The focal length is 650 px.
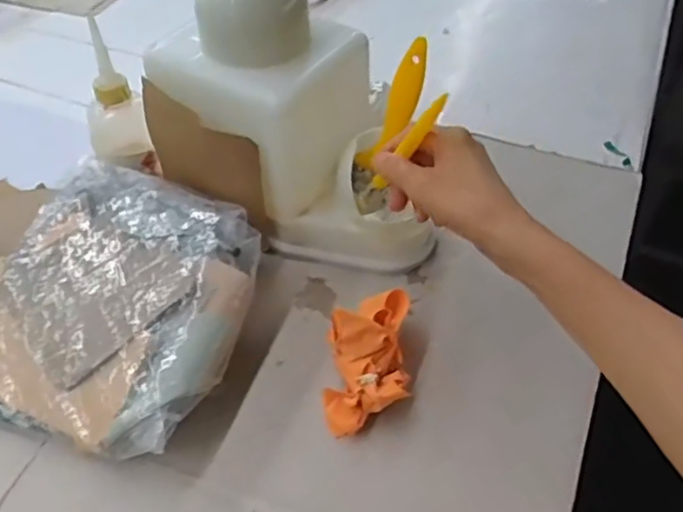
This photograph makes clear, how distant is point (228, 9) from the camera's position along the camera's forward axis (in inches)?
19.74

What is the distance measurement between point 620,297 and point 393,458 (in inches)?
7.40

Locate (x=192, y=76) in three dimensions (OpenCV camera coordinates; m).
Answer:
(-0.116, -0.139, 0.511)

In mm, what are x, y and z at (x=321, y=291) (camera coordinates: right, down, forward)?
(-17, 31, 559)

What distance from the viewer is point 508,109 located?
773 mm

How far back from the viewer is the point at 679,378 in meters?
0.357

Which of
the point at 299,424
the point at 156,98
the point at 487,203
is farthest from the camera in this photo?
the point at 156,98

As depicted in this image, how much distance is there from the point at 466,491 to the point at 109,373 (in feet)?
0.842

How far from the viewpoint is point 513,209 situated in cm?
43.0

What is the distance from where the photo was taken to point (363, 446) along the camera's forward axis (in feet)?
1.524

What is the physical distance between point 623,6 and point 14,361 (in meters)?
0.880

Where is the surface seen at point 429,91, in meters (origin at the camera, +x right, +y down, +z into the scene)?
(0.111, -0.206, 0.825)

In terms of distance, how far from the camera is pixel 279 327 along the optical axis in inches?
20.93

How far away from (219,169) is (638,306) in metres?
0.334

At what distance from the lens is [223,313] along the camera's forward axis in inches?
19.02

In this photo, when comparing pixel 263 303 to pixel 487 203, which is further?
pixel 263 303

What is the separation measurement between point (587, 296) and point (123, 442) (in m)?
0.315

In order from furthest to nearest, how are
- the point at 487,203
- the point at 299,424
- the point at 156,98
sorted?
the point at 156,98 > the point at 299,424 > the point at 487,203

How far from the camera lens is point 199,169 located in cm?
56.3

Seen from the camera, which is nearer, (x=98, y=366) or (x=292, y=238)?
(x=98, y=366)

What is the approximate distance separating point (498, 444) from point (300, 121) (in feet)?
0.916

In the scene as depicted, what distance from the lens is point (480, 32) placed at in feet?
2.884
